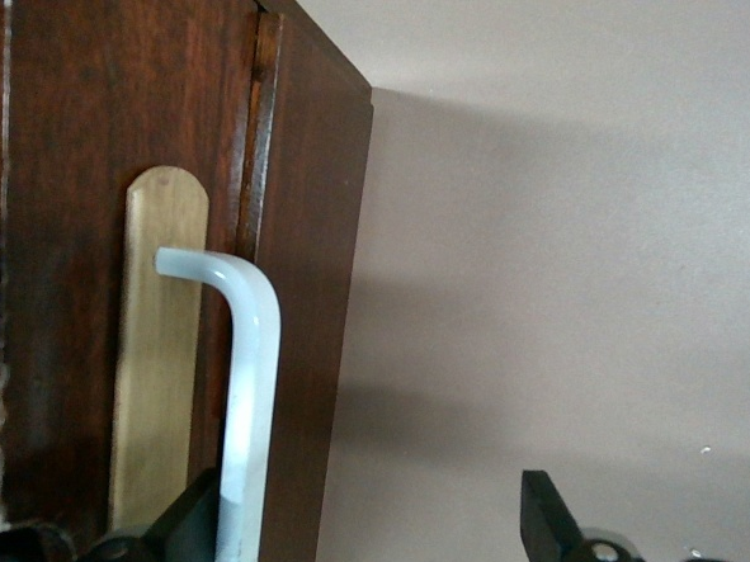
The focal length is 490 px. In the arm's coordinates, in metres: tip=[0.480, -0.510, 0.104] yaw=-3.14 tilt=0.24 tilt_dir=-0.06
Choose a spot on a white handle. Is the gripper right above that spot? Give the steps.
White handle: at (249, 294)
Going straight down, the gripper lands at: (436, 407)
Gap right in the image ≈ -0.018 m
Gap up in the image ≈ 0.069 m
Image right, in the arm's axes = (cos(yaw), sin(yaw)) = (cos(-3.14), sin(-3.14)) = (-1.000, -0.002)
Image up, in the arm's axes = (-sin(yaw), cos(yaw)) = (0.002, -1.000)
Move = gap right · image right + gap up · image up = -0.018 · (-1.000, -0.002) + 0.069 · (0.002, -1.000) = (0.018, -0.069) m
Goal = tip + move = (0.480, -0.510) + (0.018, -0.069) = (0.498, -0.579) m
Distance to move = √(0.018² + (-0.069)²) = 0.071 m
Lined up (within 0.02 m)? 0.071 ≥ 0.02, so no
